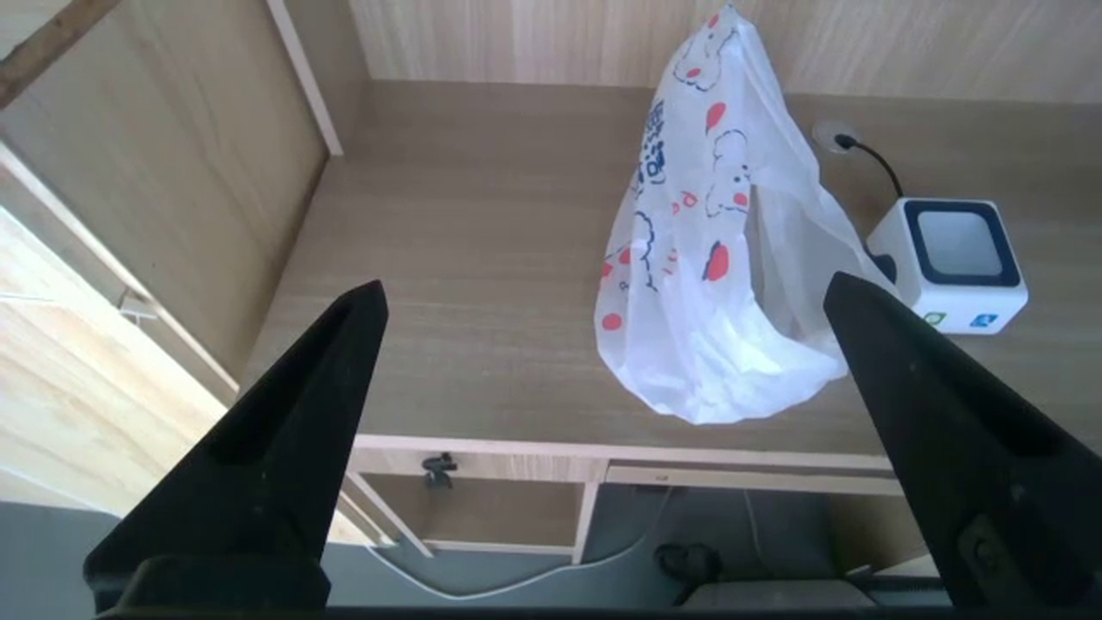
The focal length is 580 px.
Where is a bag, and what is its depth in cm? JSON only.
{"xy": [720, 359], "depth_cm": 41.4}
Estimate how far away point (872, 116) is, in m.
0.70
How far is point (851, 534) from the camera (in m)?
1.04
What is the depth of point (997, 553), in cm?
7.7
